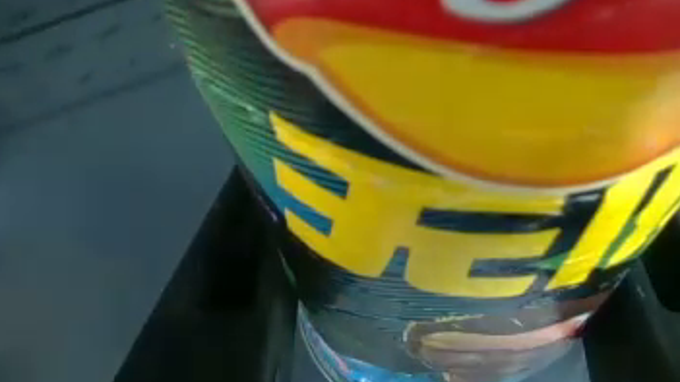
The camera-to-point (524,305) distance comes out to 7.2 centimetres.
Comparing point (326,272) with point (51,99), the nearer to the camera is point (326,272).
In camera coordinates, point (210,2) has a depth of 4.9 centimetres.
